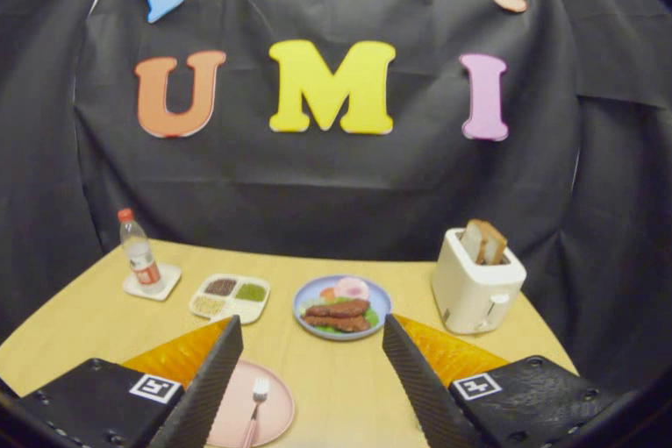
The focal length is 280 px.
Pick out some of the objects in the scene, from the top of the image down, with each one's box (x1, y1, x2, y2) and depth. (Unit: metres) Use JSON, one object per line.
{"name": "yellow letter", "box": [269, 39, 396, 134], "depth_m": 0.713}
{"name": "orange letter", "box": [134, 51, 226, 138], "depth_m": 0.767}
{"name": "plastic bottle", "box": [118, 209, 163, 293], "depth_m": 0.487}
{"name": "bread slice", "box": [460, 219, 507, 266], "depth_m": 0.463}
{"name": "white toaster", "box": [432, 228, 526, 334], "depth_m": 0.411}
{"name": "blue plate", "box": [292, 274, 392, 341], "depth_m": 0.568}
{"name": "white divided tray", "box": [189, 274, 270, 324], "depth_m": 0.513}
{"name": "grilled meat", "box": [305, 300, 369, 318], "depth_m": 0.492}
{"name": "grilled meat", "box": [303, 314, 369, 332], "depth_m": 0.458}

